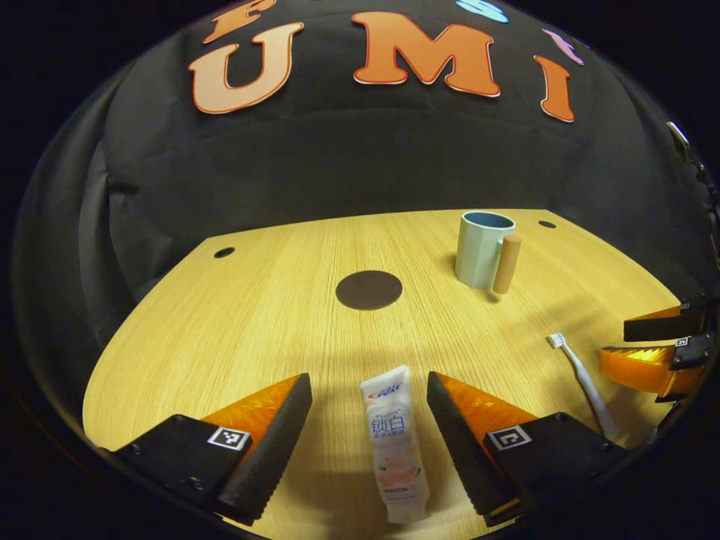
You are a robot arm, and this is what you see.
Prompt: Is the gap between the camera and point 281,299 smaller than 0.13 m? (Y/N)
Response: N

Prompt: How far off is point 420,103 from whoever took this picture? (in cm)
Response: 43 cm

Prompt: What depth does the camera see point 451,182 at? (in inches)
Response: 23 in

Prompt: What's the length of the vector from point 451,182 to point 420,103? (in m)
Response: 0.26 m

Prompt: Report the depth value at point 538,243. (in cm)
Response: 39 cm

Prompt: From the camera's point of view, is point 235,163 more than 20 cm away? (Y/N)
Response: Y

